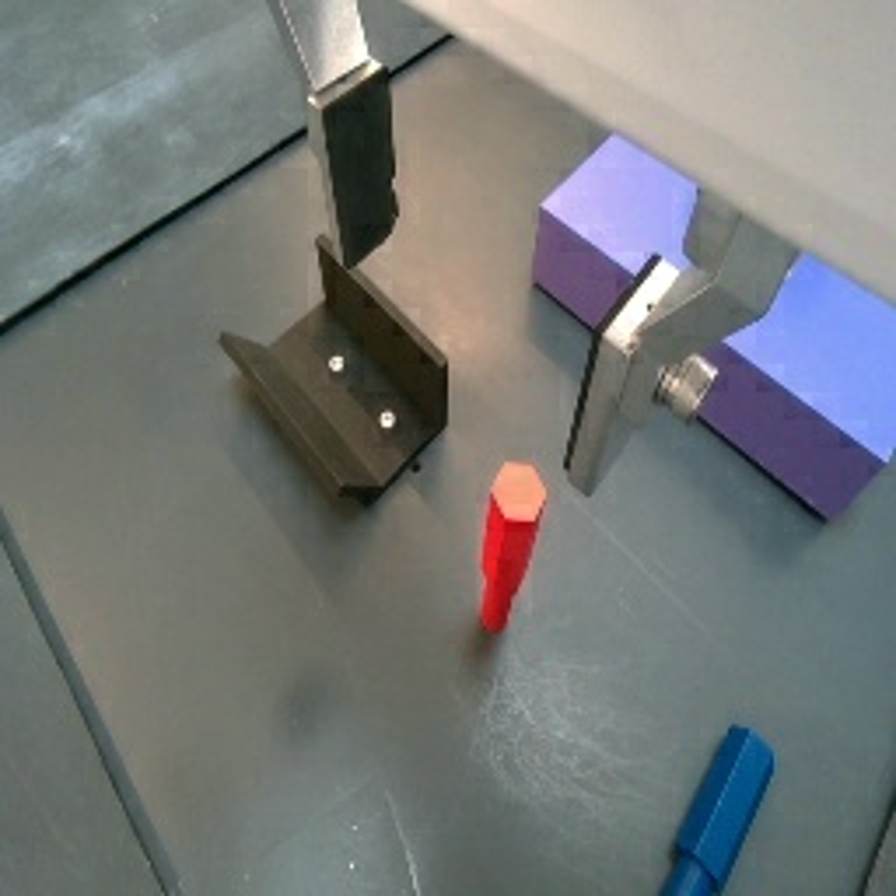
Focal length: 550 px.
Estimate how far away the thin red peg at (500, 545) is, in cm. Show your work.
True size ≈ 2.2 cm
Opposite edges: (483, 542), (531, 552)
Size in pixels = √((531 − 483)² + (552 − 542)²) = 49 px
Depth = focal length × true size / size in pixels = 550 × 2.2 / 49 = 24.7 cm
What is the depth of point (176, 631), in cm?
29.8
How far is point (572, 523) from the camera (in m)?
0.329
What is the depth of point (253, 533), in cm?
32.4
